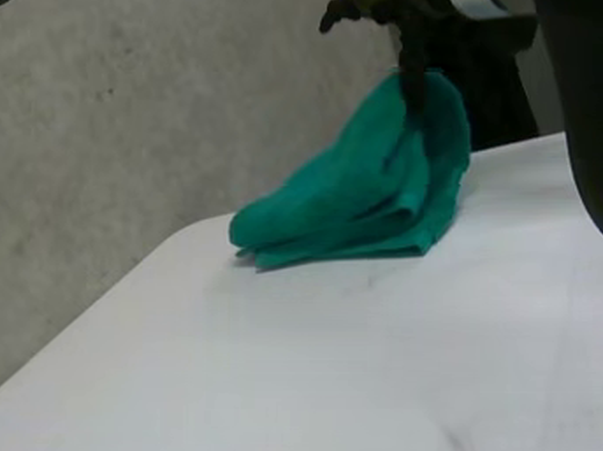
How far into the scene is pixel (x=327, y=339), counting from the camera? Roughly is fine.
50 centimeters
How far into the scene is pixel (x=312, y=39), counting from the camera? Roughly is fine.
134 centimeters
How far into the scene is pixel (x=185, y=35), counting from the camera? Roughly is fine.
102 centimeters
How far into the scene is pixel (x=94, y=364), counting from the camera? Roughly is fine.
64 centimeters
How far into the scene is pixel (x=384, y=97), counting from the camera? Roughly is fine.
60 centimeters
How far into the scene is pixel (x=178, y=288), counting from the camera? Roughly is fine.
72 centimeters
